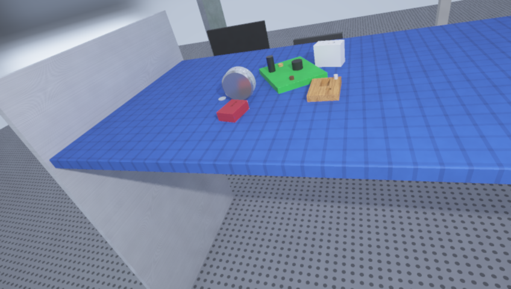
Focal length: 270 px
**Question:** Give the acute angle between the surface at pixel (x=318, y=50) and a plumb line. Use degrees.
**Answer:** 0

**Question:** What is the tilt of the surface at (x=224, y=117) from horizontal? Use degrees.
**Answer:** 90

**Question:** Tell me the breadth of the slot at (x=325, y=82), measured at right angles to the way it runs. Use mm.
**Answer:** 22

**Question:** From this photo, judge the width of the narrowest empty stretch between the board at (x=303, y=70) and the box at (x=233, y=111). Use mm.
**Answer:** 94

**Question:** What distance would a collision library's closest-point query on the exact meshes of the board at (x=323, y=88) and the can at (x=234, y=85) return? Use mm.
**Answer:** 139

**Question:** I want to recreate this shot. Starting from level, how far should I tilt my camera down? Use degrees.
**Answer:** 34

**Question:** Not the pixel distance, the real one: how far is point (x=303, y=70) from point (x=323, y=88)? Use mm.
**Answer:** 144

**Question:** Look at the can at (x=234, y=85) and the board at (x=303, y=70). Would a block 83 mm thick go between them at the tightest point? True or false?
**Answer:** False.

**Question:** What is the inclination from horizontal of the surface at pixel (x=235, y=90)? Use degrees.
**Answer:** 90

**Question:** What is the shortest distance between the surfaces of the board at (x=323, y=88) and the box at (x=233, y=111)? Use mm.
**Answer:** 142

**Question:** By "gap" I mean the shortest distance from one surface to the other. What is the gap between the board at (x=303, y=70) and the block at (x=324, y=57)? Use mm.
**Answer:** 12

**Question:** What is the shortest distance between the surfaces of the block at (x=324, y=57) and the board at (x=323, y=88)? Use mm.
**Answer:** 107

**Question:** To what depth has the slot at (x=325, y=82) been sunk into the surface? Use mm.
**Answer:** 13

